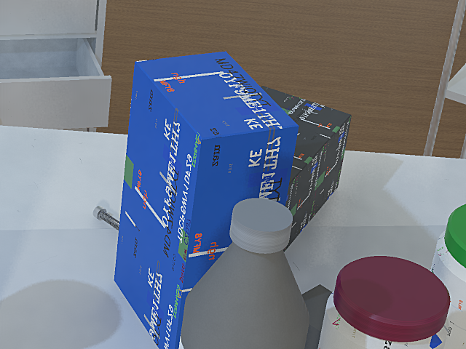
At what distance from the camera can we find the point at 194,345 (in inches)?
27.15

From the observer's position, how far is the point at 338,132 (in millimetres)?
1028

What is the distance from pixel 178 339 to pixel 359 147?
2132 mm

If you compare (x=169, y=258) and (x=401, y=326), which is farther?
(x=169, y=258)

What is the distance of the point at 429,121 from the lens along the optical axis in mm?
3104

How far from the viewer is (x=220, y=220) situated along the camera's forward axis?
32.27 inches

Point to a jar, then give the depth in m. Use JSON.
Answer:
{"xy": [386, 307], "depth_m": 0.744}

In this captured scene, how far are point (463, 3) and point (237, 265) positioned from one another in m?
1.33

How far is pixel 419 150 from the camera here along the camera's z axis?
2981mm

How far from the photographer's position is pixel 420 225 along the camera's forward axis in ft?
3.46

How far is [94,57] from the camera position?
266.8 centimetres

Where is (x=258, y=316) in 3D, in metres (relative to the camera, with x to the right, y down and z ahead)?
(0.013, 0.071, 0.674)

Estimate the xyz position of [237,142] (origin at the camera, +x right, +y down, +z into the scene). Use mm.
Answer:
(3, -19, 794)

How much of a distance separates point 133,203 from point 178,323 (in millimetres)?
89

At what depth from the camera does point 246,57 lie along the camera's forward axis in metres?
3.27

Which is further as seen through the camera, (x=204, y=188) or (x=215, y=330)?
(x=204, y=188)

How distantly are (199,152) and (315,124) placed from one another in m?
0.26

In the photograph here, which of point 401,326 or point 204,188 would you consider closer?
point 401,326
